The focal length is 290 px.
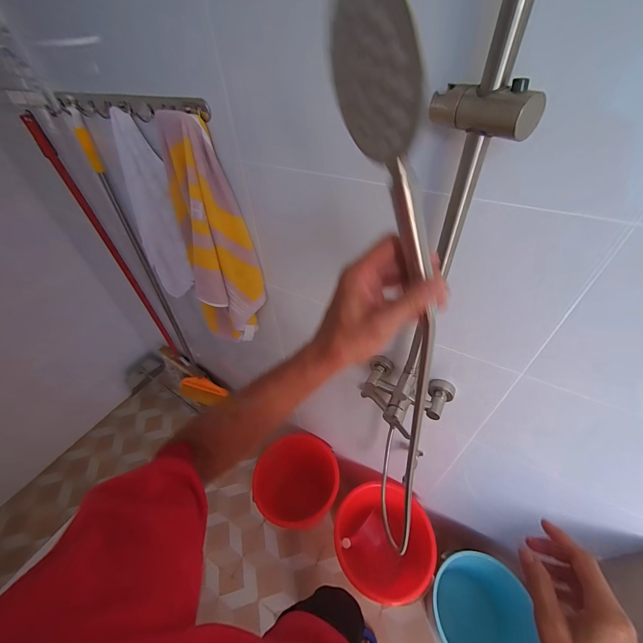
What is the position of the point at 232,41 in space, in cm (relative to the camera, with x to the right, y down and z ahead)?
(-13.1, -41.0, 42.9)

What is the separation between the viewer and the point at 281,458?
1.302 metres

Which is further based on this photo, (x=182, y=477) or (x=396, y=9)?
(x=182, y=477)

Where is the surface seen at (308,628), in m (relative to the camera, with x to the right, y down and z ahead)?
(-0.021, 0.498, 0.475)

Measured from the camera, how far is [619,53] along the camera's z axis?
1078mm

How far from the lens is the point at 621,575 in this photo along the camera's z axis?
2.465 ft

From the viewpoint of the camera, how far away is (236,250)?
2.223 ft

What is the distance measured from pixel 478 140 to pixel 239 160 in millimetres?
424

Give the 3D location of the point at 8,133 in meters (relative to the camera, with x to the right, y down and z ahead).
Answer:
(-1.136, -0.683, 1.063)

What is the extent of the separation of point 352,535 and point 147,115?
4.906 ft

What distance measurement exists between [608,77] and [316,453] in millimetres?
1978

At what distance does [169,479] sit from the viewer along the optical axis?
28.0cm

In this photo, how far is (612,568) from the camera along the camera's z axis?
0.749 m

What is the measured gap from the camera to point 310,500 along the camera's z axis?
1.346 meters

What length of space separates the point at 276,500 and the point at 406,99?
144.1 cm

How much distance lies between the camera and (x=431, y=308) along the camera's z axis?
292 mm

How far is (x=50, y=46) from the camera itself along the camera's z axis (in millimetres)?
674

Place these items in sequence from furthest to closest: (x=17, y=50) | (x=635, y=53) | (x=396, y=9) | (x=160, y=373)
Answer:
1. (x=160, y=373)
2. (x=635, y=53)
3. (x=17, y=50)
4. (x=396, y=9)

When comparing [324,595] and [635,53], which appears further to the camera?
[635,53]

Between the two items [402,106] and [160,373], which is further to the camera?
[160,373]

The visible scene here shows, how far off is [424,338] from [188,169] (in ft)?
1.704

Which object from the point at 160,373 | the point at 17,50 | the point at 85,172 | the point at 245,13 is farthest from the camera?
the point at 160,373

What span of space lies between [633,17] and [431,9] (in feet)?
4.647
